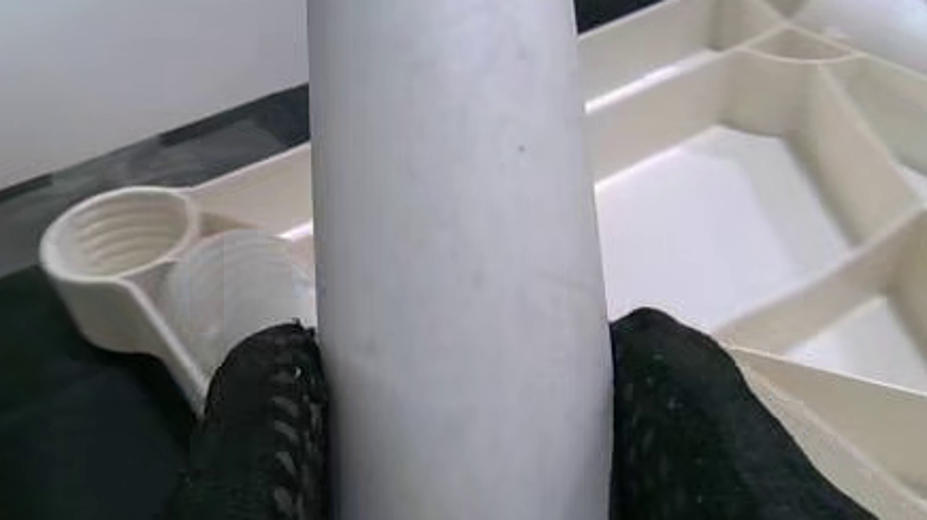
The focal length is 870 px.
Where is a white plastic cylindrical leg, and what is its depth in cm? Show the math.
Pixel: (463, 312)
Edge pixels: (326, 369), (607, 359)
Apparent size = sqrt((607 - 326)^2 + (369 - 359)^2) = 281 px
True size: about 2.8 cm
Distance = focal length * true size / apparent size = 870 * 2.8 / 281 = 8.7 cm
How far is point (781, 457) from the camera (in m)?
0.07
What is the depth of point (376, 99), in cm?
8.7
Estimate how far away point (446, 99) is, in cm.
8.4
